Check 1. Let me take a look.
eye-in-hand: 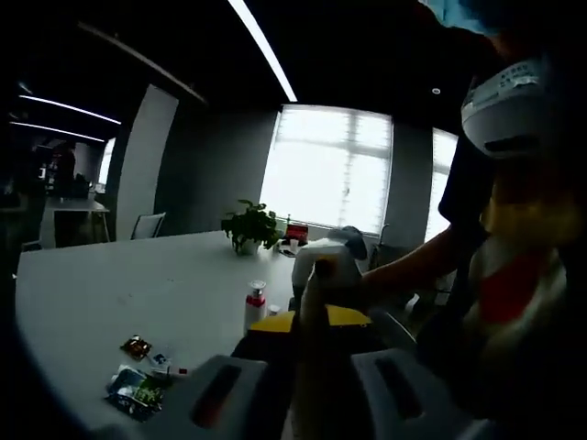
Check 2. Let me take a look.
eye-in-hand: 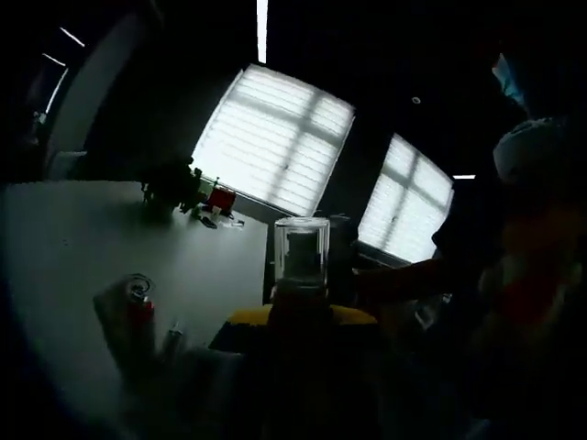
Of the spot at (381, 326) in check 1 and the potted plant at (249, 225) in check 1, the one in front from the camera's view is the spot at (381, 326) in check 1.
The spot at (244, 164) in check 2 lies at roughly 7.7 feet from the camera.
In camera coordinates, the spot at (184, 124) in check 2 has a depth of 6.7 feet.
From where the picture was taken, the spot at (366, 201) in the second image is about 8.4 feet away.
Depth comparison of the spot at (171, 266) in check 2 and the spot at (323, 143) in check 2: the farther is the spot at (323, 143) in check 2.
